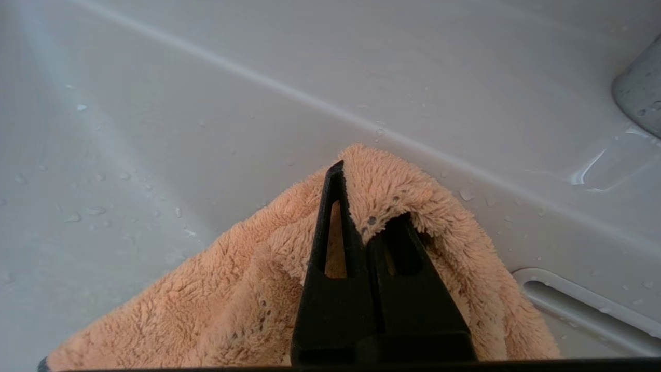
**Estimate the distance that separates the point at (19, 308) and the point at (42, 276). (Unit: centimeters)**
1.6

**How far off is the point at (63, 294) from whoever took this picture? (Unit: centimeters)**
16.5

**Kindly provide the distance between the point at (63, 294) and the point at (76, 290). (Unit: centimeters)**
0.5

